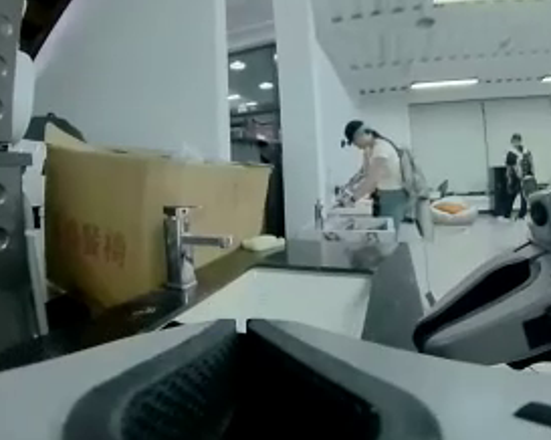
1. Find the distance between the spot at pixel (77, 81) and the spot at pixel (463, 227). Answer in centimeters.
about 581 cm
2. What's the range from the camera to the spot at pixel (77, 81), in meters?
about 1.49 m
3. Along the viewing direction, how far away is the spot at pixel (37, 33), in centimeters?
about 136 cm
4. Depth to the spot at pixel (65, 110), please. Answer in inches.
about 61 in
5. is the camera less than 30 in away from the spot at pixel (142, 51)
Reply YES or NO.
NO
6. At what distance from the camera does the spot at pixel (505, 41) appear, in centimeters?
about 358 cm
